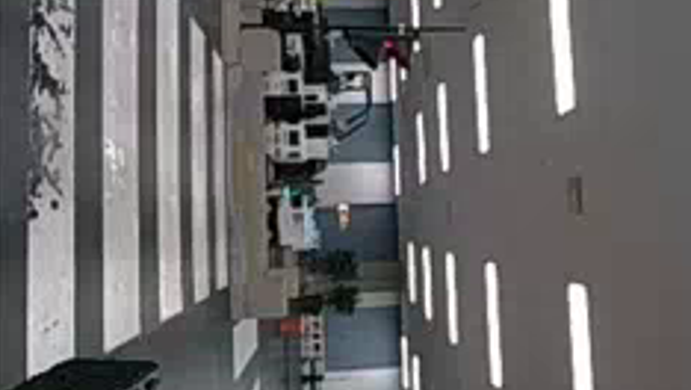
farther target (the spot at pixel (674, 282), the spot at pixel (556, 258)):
spot at pixel (556, 258)
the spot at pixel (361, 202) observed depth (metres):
14.51
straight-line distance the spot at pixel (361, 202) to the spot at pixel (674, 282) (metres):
11.60
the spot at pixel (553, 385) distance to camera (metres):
4.78
